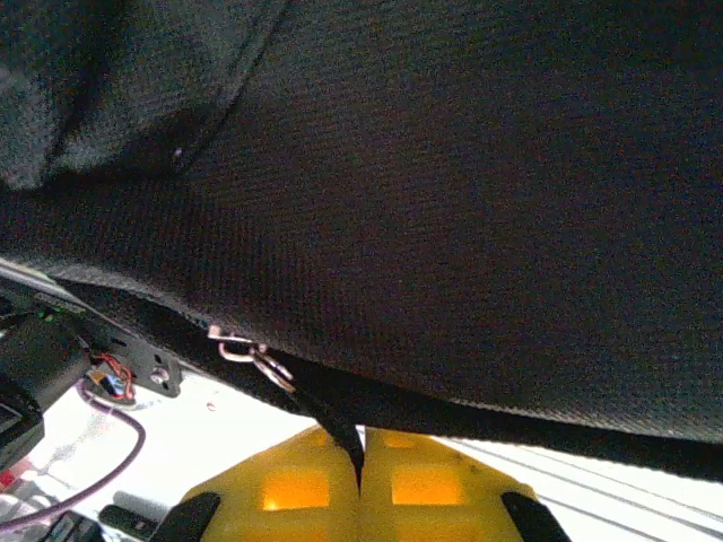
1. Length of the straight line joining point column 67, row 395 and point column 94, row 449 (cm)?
about 11.6 centimeters
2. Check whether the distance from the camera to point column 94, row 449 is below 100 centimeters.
yes
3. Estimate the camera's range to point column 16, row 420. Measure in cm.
about 29.1 centimeters
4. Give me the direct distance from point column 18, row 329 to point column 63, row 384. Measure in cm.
about 5.3 centimeters
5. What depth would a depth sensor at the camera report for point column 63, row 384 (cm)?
about 33.9 centimeters
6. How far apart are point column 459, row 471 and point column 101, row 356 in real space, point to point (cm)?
about 37.4 centimeters
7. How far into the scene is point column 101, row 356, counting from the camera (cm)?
about 36.3 centimeters
